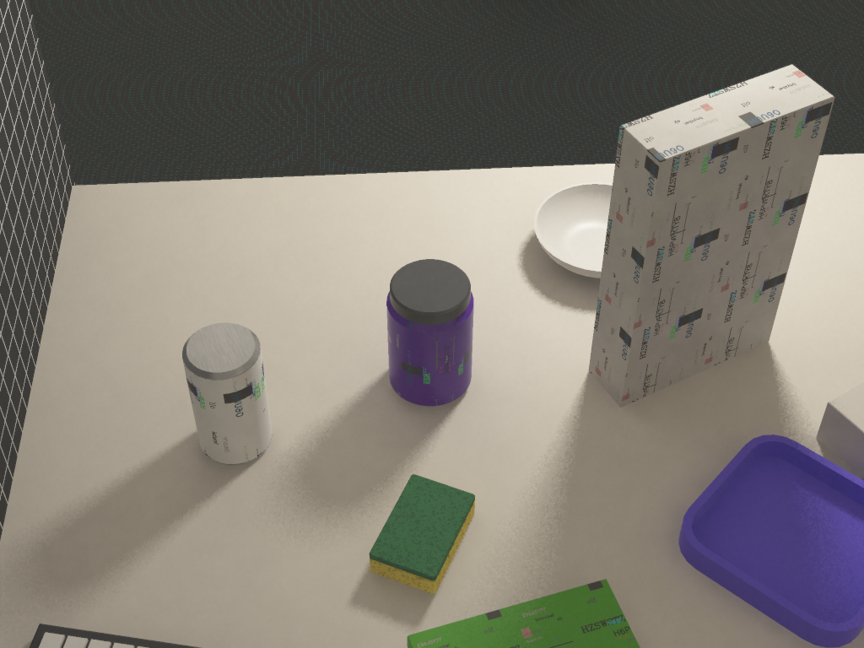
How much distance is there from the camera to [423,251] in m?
1.356

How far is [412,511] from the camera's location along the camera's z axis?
42.91 inches

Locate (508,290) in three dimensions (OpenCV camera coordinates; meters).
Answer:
(0.078, -0.034, 1.314)

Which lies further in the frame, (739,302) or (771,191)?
(739,302)

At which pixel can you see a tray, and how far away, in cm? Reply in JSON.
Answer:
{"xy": [785, 538], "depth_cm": 109.9}

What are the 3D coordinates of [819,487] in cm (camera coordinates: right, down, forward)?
(34.1, 14.4, 113.7)

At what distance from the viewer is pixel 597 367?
1217mm

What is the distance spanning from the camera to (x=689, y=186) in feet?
3.397

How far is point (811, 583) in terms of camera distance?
1067mm

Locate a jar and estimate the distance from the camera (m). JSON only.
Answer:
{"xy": [429, 332], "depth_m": 1.128}

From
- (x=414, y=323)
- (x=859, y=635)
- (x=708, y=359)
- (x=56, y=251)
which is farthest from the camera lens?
(x=56, y=251)

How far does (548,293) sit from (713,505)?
29.6cm

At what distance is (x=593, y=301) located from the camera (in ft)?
4.276

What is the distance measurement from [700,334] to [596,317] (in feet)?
0.323

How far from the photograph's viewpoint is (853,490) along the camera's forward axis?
1120 mm

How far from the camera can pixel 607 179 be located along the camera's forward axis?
4.721ft

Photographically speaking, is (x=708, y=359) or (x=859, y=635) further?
(x=708, y=359)

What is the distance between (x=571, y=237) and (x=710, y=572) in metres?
0.428

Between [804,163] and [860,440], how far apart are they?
0.247 m
